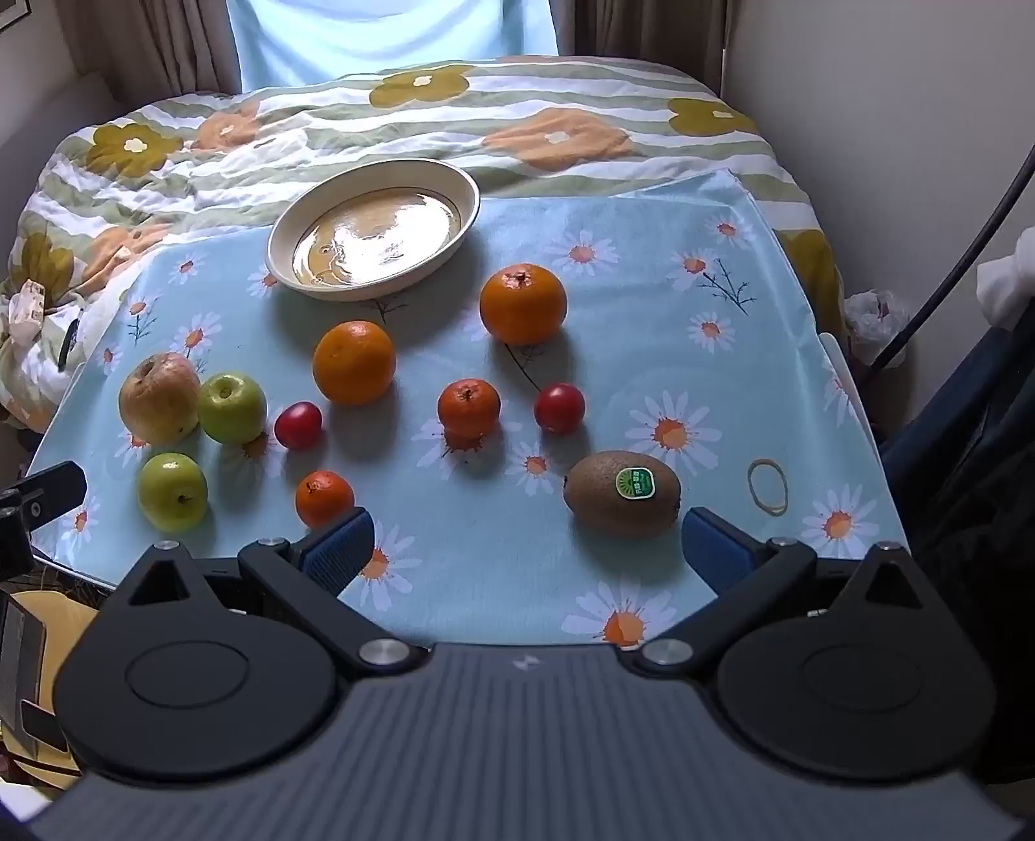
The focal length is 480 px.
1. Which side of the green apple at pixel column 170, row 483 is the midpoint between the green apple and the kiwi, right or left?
Right.
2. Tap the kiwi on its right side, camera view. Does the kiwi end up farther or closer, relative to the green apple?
Closer.
